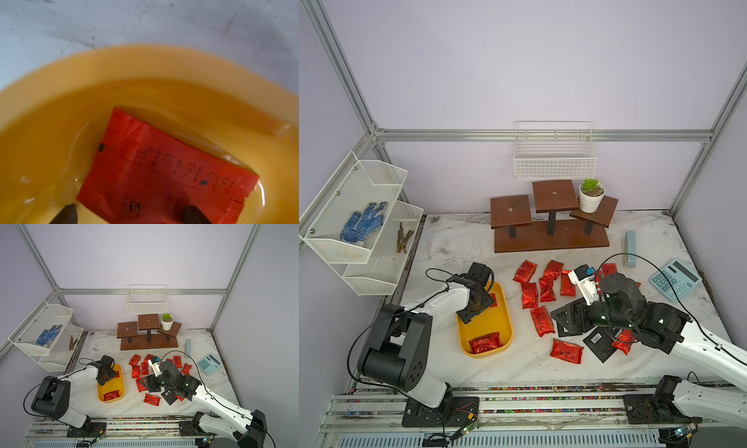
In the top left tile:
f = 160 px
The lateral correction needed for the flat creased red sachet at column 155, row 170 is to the right.
